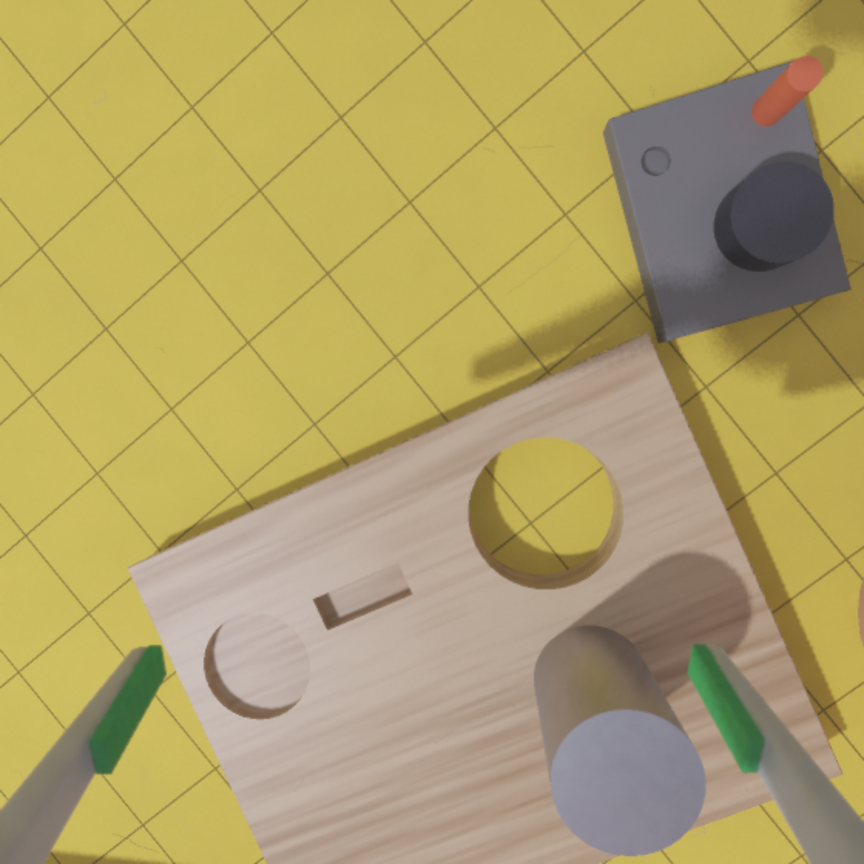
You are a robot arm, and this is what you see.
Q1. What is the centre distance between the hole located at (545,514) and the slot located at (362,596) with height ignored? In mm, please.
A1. About 61 millimetres.

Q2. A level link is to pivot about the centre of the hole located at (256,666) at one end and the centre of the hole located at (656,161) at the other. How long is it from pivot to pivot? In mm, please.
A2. About 195 millimetres.

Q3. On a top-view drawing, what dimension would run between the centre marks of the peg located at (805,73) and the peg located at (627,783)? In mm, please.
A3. About 174 millimetres.

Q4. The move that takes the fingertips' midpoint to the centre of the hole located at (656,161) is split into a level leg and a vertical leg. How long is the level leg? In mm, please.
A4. About 126 millimetres.

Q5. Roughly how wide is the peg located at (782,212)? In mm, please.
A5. About 27 millimetres.

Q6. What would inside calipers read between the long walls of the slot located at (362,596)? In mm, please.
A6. About 11 millimetres.

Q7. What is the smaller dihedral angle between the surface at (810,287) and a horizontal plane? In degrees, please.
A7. About 0 deg.

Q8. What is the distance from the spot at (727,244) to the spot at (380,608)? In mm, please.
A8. About 147 millimetres.

